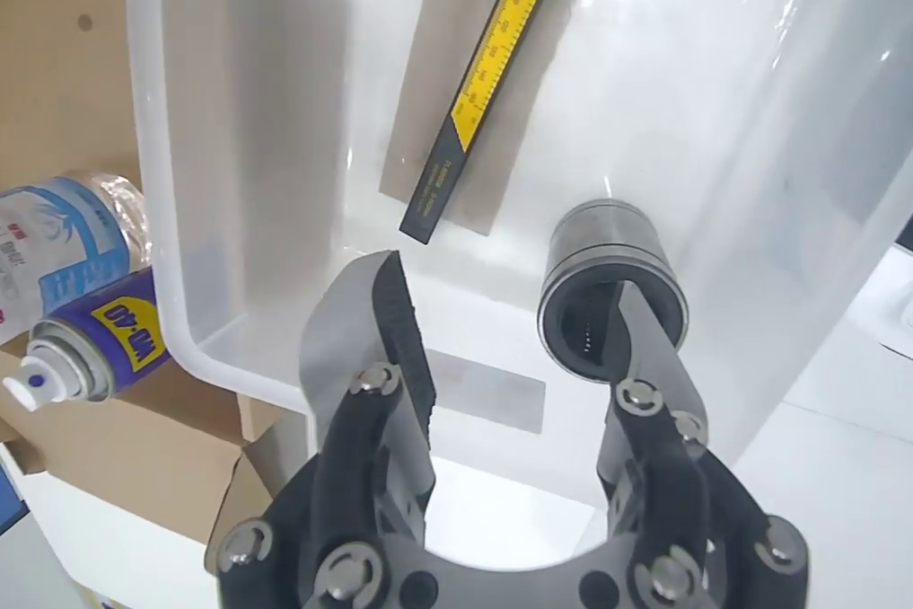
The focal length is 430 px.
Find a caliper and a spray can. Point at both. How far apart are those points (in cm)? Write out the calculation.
Caliper: pixel (519, 2), depth ≈ 16.2 cm
Spray can: pixel (104, 343), depth ≈ 16.9 cm
Difference across the image ≈ 21.7 cm
Depth difference = 16.9 - 16.2 = 0.7 cm
Straight-line distance = sqrt(difference across the image^2 + depth difference^2) = sqrt(21.7^2 + 0.7^2) = 21.7 cm
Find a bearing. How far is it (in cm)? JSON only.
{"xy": [601, 244], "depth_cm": 14.8}
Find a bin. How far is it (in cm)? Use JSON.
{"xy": [145, 64], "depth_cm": 10.7}
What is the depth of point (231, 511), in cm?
22.0
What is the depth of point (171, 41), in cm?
10.7
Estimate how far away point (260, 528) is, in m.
0.071
